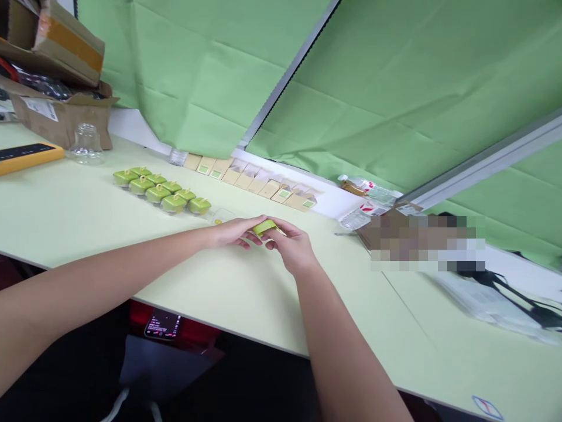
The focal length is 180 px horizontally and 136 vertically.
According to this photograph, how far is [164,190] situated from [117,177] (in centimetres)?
11.3

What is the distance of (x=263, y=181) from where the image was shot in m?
0.67

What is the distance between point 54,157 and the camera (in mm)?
286

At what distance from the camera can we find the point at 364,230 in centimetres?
82.1

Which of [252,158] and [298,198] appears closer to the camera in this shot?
[252,158]

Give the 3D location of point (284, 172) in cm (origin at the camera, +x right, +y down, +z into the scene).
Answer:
(1.1, -18.7, 70.8)

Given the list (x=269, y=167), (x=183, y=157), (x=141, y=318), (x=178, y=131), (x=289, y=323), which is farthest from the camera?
(x=269, y=167)

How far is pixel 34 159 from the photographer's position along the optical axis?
0.25 m

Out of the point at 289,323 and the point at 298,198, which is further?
the point at 298,198

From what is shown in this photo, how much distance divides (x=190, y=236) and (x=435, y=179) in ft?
3.13

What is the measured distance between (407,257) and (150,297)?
2.725 ft

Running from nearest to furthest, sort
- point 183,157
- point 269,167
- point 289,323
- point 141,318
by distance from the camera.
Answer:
point 289,323 < point 141,318 < point 183,157 < point 269,167

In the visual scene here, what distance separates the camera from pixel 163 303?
221 millimetres

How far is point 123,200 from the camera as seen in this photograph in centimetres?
32.1

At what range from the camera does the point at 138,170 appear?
0.37 meters

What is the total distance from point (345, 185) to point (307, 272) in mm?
535

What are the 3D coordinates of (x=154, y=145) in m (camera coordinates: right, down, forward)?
(-0.462, -0.332, 0.589)

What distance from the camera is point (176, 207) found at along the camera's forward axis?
0.35 meters

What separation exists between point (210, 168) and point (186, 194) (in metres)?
0.26

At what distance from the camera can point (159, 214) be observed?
351 millimetres

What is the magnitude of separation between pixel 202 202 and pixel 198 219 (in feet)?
0.19

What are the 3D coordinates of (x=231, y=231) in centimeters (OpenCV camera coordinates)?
(-8.2, 4.7, 30.9)

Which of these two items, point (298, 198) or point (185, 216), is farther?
point (298, 198)
